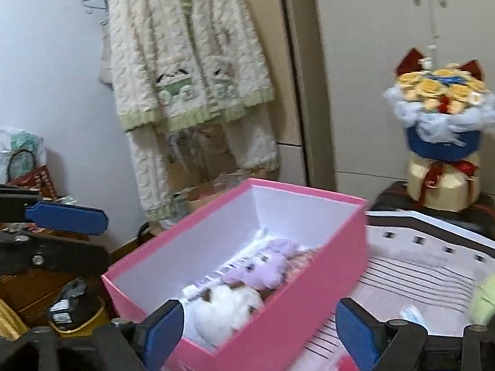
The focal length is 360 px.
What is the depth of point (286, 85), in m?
1.29
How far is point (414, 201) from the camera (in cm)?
90.8
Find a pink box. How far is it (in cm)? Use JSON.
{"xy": [326, 220], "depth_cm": 51.3}
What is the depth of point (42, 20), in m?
1.17
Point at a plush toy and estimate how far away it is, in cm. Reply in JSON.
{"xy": [224, 310], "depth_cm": 39.3}
